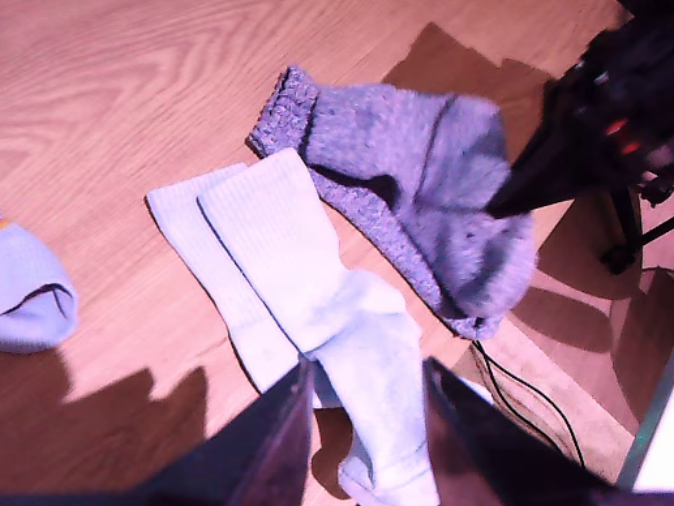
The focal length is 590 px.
does the spot at (464, 171) exceed 10 inches in distance from the camera
(yes/no)
Answer: yes
Judging by depth only, is the spot at (205, 46) nearer to the viewer than the spot at (25, 417)? (yes/no)
Answer: no
How far is the spot at (597, 314) from me, looking through this camera?
Answer: Somewhere near 65.1 inches.
